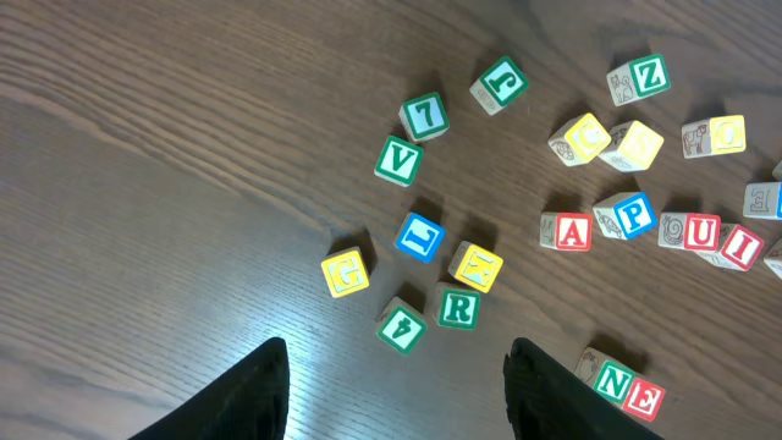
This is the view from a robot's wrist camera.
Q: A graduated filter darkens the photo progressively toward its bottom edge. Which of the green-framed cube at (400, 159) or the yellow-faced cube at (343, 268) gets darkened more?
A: the yellow-faced cube
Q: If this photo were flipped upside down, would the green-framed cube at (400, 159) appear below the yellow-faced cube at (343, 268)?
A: yes
